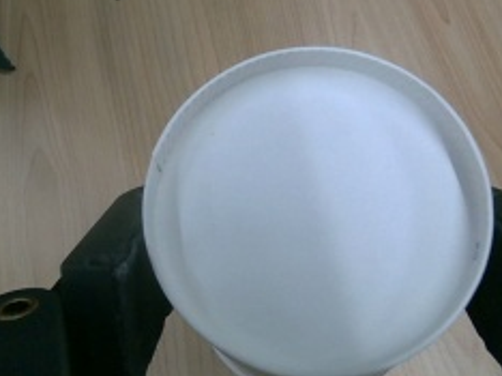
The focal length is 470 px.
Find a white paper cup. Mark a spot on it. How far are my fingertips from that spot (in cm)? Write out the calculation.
Where the fingertips would meet: at (310, 216), depth ≈ 11.2 cm
White paper cup: at (316, 211), depth ≈ 7.8 cm
Ahead = object depth - fingertip depth = 7.8 - 11.2 = -3.4 cm
Right of the fingertips ≈ -0.2 cm
Down from the fingertips ≈ -0.3 cm
Total distance = √(ahead² + right² + down²) = √((-3.4)² + (-0.2)² + (-0.3)²) = 3.4 cm
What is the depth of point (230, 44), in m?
0.316
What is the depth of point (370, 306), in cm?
7.2
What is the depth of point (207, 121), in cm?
8.3
